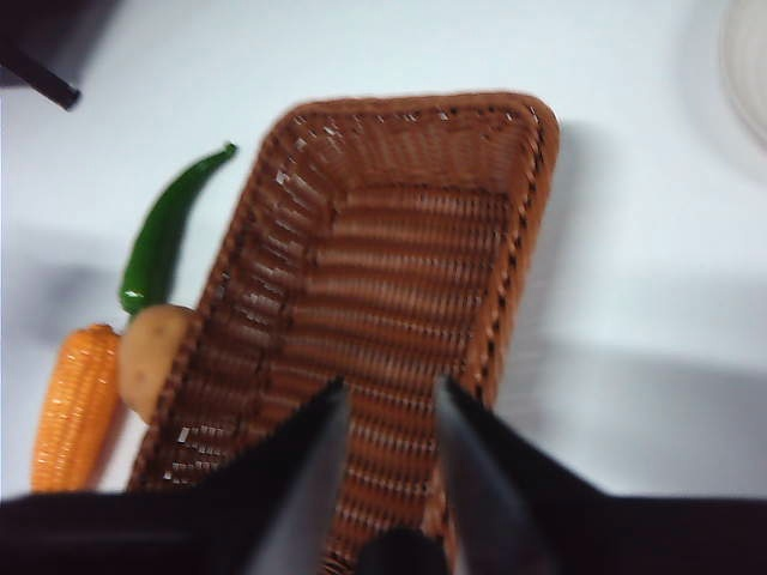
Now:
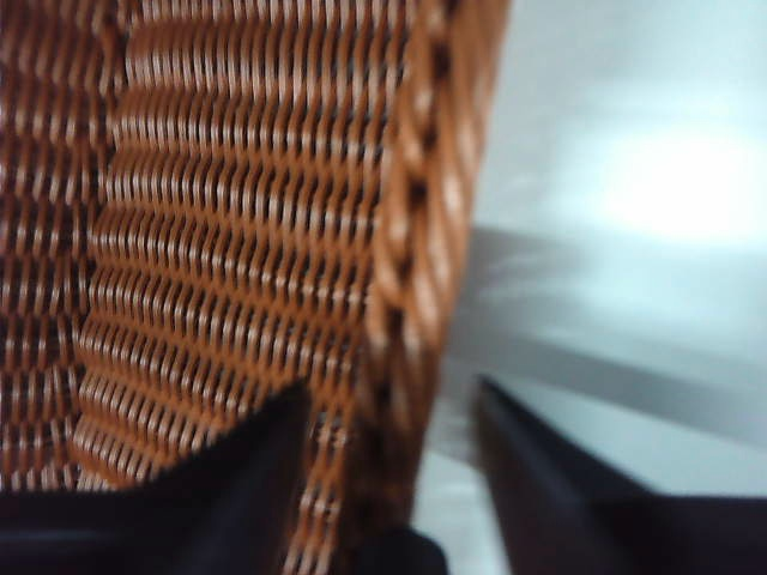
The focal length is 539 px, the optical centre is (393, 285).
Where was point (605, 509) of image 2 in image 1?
on the gripper
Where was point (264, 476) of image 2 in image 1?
on the gripper
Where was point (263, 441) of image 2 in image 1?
on the gripper
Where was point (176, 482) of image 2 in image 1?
on the gripper
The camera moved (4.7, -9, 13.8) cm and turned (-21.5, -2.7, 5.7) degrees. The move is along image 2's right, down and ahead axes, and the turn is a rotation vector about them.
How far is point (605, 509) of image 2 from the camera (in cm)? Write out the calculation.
Match in image 1: it moves with the camera, so can't triangulate
Estimated depth ≈ 7.1 cm
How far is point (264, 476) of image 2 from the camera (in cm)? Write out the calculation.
Match in image 1: it moves with the camera, so can't triangulate
Estimated depth ≈ 9.4 cm
